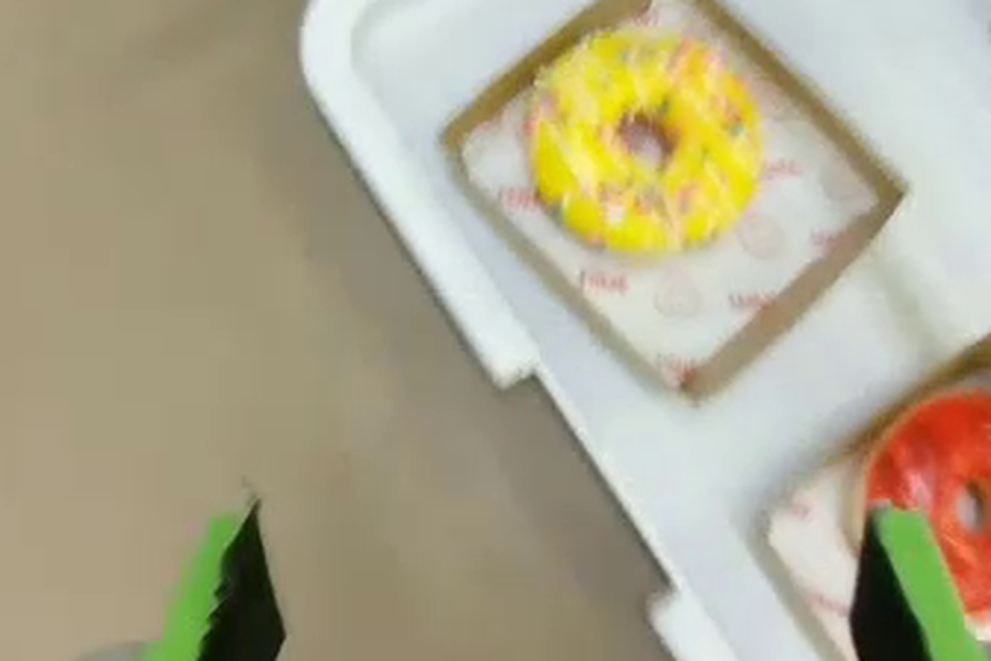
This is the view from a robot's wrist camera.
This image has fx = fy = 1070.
Should the camera swing right or left to carry the red donut at (968, 458) away from the centre of the view?
[1] right
[2] left
-> 2
To push the red donut at (968, 458) closer to the yellow donut at (629, 84), which way in the camera image should the gripper shove it, left or right?
[1] right
[2] left
-> 2
Using top-left origin pixel coordinates, which of the yellow donut at (629, 84) or the red donut at (968, 458) has the maximum vertical coordinate?
[1] the yellow donut
[2] the red donut
-> 2
